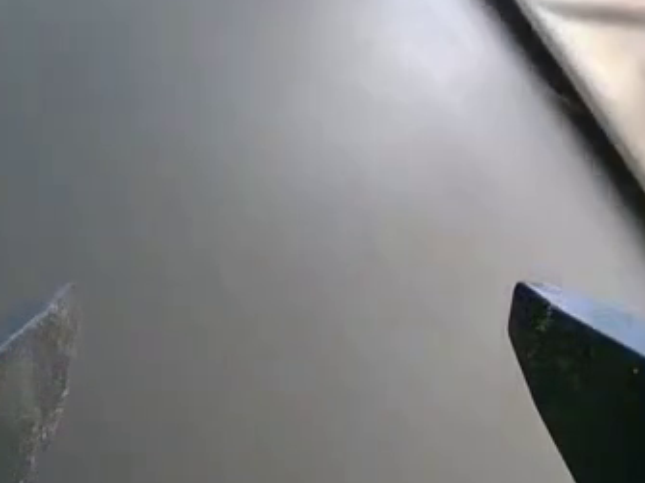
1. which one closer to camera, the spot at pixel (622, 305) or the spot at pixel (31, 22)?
The spot at pixel (31, 22)
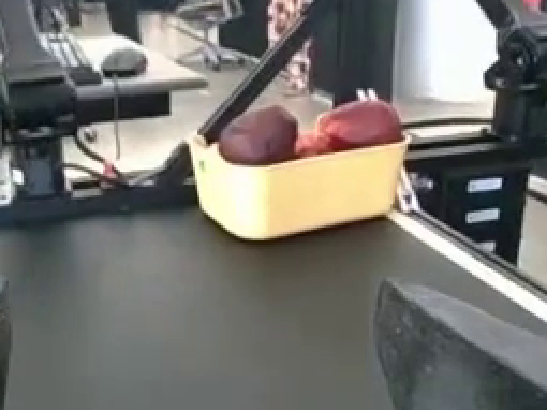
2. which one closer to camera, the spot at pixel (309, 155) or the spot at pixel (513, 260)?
The spot at pixel (309, 155)
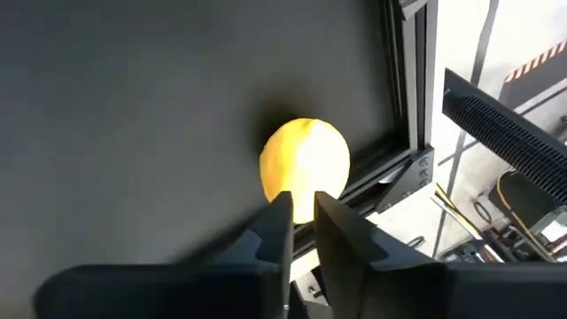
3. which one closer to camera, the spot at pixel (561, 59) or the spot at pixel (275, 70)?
The spot at pixel (275, 70)
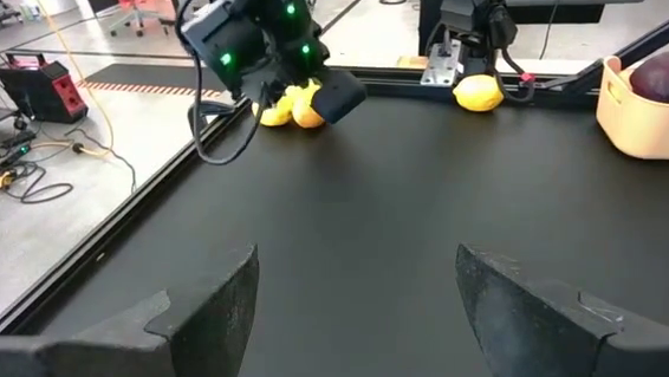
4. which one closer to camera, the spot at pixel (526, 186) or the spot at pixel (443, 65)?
The spot at pixel (526, 186)
